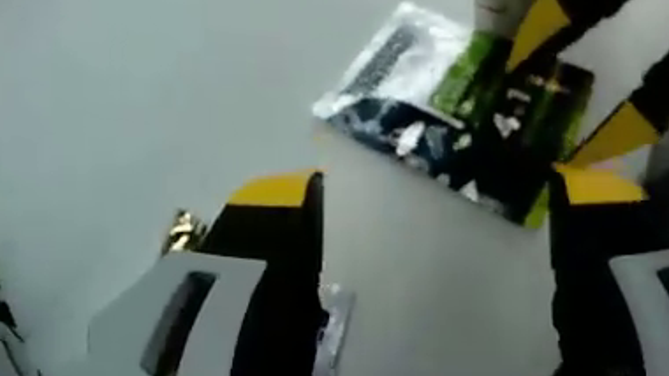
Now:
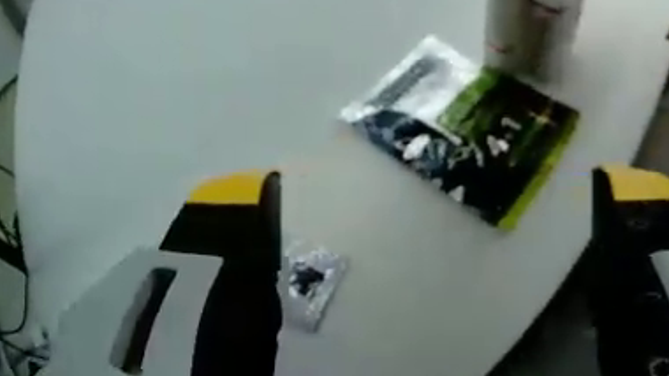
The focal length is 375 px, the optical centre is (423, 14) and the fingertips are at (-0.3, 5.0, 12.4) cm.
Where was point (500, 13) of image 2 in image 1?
out of view
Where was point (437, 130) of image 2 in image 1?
[432, 115]
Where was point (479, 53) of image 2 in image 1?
[468, 16]
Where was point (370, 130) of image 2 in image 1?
[351, 125]
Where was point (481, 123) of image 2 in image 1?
[483, 100]
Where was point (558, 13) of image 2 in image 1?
out of view
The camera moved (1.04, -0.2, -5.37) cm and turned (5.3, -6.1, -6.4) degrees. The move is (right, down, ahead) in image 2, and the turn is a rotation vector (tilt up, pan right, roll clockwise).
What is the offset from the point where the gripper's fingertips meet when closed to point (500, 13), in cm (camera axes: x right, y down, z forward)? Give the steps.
In image 1: out of view, so can't triangulate
Depth ≈ 27.4 cm
Right of the camera ≈ 5.8 cm
Down from the camera ≈ -0.1 cm
Offset = (right, down, depth) - fingertips = (5.8, -0.1, 27.4) - (-0.3, 5.0, 12.4) = (6.1, -5.1, 15.0) cm
If I closed now, would that point be between the fingertips? no
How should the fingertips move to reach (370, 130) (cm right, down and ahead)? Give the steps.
In image 1: (351, 125)
Lens distortion: small
Corrected for the turn = (351, 125) rotated by (-5.3, 6.1, 6.4) degrees = (376, 155)
Shift in y = 155 - 130 = 25 px
Pixels from centre = 155 - 14 = 141 px
Depth = (focal length · move down - pixels from centre · move ahead) / shift = (375 · (-0.2) - 141 · (-5.37)) / 25 = (-75 - (-757.17)) / 25 = 682.17 / 25 = 27.3 cm
Right of the camera ≈ -4.0 cm
Down from the camera ≈ 8.8 cm
Offset = (right, down, depth) - fingertips = (-4.0, 8.8, 27.3) - (-0.3, 5.0, 12.4) = (-3.7, 3.8, 14.9) cm
If I closed now, would that point be between the fingertips? no
